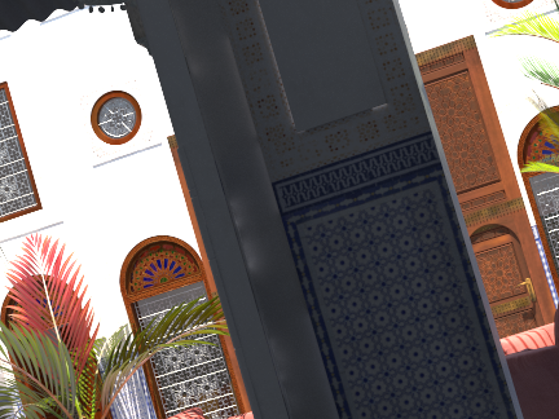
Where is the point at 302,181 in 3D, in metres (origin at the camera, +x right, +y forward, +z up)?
(0.06, 3.08, 0.07)

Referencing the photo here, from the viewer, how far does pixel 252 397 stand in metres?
2.77

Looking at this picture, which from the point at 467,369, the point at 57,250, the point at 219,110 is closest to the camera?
the point at 467,369

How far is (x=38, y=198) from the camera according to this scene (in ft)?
27.6

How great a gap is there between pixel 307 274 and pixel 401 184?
0.35 m

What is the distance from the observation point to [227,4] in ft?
10.4

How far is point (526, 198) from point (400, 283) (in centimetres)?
466

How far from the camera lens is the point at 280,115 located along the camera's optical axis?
3.10 metres

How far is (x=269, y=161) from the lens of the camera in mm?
3104

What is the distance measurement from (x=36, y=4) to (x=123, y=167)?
421cm

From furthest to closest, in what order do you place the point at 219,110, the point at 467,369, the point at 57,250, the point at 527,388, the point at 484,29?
the point at 57,250 > the point at 484,29 > the point at 527,388 > the point at 219,110 > the point at 467,369

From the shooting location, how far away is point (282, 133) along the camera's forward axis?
122 inches

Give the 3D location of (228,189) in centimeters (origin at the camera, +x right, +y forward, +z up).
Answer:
(-14, 315, 5)

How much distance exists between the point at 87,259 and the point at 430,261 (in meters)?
5.61

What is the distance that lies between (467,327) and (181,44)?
1.10 metres

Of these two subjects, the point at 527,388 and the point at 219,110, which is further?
the point at 527,388

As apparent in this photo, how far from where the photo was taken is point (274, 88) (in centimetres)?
311

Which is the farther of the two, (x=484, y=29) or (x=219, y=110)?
(x=484, y=29)

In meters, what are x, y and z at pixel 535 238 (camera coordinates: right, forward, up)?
(1.69, 7.40, -0.19)

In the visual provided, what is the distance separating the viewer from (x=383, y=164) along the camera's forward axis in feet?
9.89

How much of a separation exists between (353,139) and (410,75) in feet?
0.74

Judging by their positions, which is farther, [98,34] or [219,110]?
[98,34]

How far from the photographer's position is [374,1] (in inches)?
120
